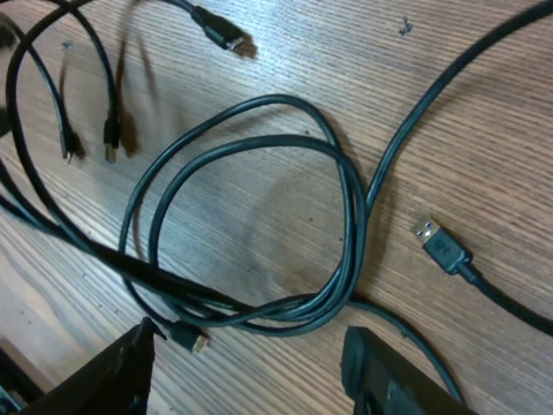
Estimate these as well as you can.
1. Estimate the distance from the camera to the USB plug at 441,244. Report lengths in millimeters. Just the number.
188
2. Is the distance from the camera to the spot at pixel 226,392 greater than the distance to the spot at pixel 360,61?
Yes
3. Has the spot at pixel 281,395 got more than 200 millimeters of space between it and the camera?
Yes
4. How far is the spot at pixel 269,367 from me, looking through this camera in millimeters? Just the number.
252
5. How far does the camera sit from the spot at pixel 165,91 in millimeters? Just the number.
258
